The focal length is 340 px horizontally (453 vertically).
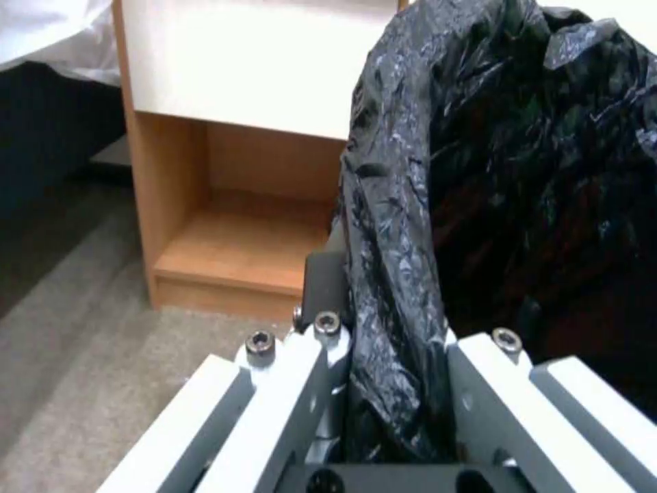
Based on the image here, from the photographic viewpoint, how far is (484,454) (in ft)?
0.258

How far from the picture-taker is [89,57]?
0.491 meters

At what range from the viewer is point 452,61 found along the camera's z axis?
137mm

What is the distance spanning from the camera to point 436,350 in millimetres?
88

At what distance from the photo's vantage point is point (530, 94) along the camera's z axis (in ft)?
0.534

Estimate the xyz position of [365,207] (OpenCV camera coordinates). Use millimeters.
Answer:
(12, -9, 106)

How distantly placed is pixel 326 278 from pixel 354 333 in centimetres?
2.3

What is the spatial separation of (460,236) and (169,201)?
0.576 m

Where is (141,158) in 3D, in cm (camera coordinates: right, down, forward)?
(-29.5, -10.4, 52.5)

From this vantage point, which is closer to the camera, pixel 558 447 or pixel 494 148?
pixel 558 447

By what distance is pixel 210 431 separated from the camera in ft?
0.238

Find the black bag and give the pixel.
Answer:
(438, 206)

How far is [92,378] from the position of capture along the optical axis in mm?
505

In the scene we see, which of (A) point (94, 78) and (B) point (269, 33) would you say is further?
(A) point (94, 78)

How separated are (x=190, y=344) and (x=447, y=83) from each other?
1.809 feet

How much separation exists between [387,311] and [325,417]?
0.029m

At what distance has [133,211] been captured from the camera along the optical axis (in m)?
0.857

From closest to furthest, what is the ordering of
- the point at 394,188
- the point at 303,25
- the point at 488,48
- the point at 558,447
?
the point at 558,447 → the point at 394,188 → the point at 488,48 → the point at 303,25
